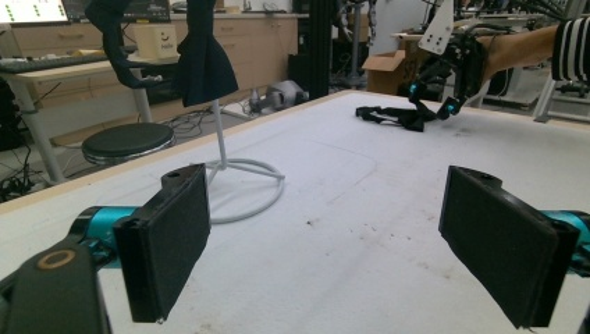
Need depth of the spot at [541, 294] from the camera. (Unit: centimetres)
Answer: Maybe 6 centimetres.
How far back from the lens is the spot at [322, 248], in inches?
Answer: Roughly 10 inches from the viewpoint.
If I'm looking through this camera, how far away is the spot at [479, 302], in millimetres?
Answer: Estimated at 203 millimetres.
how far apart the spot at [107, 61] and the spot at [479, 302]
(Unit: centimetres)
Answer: It's about 161 centimetres.
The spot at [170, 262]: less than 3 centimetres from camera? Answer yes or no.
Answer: No
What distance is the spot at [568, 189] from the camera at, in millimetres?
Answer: Roughly 329 millimetres.
